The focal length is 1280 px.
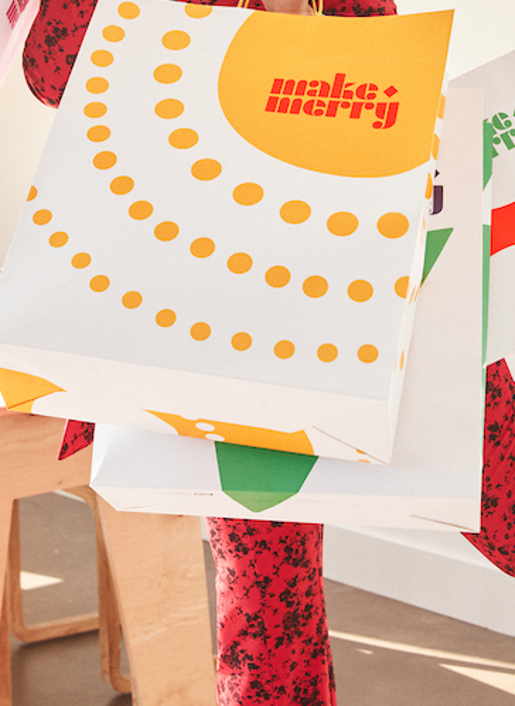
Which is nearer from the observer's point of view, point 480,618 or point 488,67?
point 488,67

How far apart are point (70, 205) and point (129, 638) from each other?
1.42m

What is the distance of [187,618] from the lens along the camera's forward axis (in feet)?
7.45

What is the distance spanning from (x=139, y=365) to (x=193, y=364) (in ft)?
0.13

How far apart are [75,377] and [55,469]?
1.21 meters

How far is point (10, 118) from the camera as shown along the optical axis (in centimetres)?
389

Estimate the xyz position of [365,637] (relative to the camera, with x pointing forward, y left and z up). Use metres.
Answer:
(2.65, -0.22, -0.58)

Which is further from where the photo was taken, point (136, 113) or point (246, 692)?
point (246, 692)

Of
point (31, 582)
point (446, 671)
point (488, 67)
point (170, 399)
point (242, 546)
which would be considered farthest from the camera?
point (31, 582)

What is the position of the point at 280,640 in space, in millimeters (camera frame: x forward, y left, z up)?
(1344, -24, -297)

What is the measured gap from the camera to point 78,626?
8.88 ft

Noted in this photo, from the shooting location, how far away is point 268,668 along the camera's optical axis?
4.43 ft

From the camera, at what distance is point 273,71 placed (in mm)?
944

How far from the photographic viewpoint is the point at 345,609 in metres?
2.82

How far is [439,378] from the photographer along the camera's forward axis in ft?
3.17

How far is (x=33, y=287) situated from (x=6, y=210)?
313 cm

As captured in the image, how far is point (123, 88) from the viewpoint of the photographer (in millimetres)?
964

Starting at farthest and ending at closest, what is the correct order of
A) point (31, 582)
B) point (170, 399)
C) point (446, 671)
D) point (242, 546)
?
point (31, 582) → point (446, 671) → point (242, 546) → point (170, 399)

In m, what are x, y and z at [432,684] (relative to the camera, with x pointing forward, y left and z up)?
(2.42, -0.33, -0.62)

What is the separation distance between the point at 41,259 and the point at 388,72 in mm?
286

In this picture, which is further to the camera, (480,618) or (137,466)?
(480,618)

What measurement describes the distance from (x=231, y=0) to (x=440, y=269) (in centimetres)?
45

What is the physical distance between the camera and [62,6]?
1.26 metres
